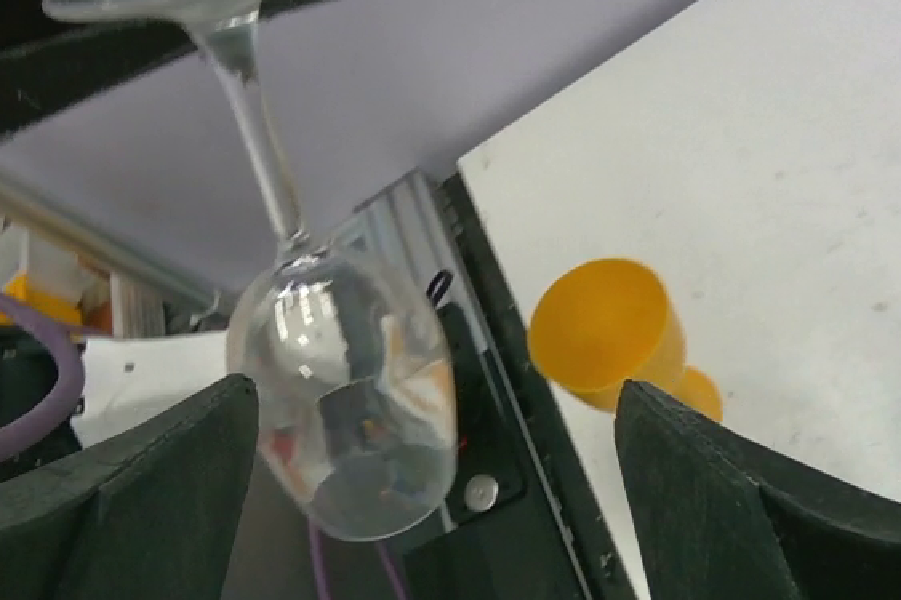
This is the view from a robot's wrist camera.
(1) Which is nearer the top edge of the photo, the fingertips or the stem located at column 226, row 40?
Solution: the stem located at column 226, row 40
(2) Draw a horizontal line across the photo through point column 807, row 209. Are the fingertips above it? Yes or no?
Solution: no
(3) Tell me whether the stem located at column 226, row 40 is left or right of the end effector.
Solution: left
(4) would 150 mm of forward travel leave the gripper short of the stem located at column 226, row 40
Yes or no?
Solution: no
